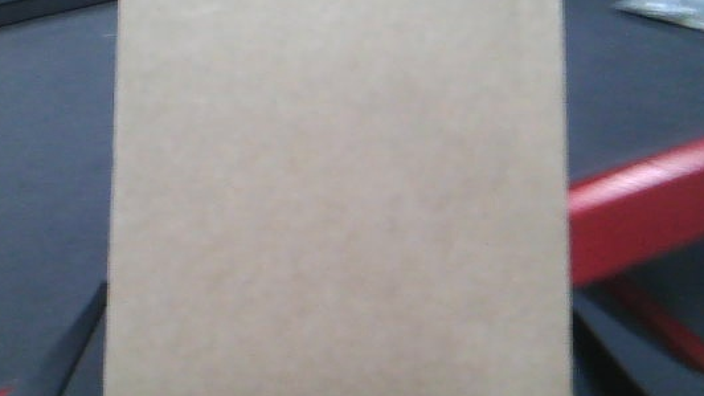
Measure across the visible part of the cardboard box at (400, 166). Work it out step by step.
Physical size ≈ 5.2 cm
Edges: (114, 166), (565, 166)
Size in pixels = 565 - 114 = 451 px
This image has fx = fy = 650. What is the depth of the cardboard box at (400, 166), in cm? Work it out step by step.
Distance from the camera = focal length × physical size / size in pixels = 650 × 5.2 / 451 = 7.5 cm
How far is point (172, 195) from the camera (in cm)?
7.5
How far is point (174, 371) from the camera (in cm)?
7.2
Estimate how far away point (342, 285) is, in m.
0.074
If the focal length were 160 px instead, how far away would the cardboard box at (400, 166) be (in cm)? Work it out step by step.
Distance from the camera = focal length × physical size / size in pixels = 160 × 5.2 / 451 = 1.8 cm
